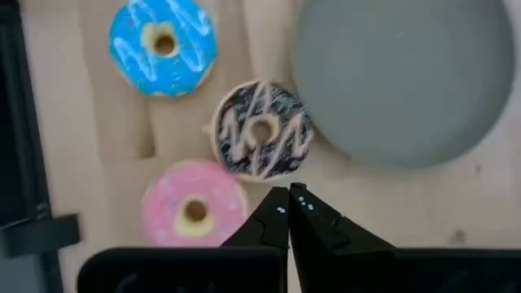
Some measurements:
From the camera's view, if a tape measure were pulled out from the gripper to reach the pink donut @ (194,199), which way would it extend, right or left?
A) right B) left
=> B
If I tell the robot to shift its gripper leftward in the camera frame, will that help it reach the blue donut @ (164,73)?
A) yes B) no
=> A
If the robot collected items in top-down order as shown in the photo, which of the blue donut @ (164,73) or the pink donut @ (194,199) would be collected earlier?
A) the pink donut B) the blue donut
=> B
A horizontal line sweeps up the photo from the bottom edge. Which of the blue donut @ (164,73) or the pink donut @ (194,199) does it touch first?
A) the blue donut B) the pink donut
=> B
